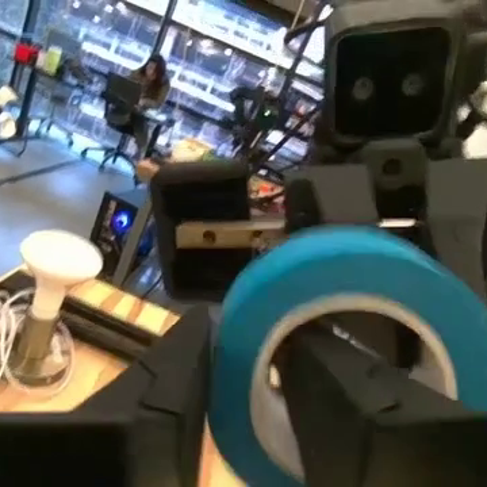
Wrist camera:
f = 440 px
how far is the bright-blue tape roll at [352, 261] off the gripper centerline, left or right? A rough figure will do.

2 centimetres right

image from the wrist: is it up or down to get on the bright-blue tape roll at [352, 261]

up

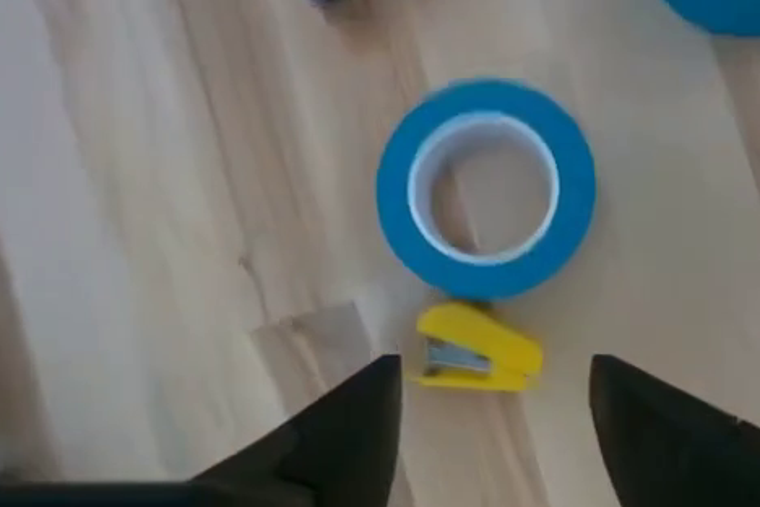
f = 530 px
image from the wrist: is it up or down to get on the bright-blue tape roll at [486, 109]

up

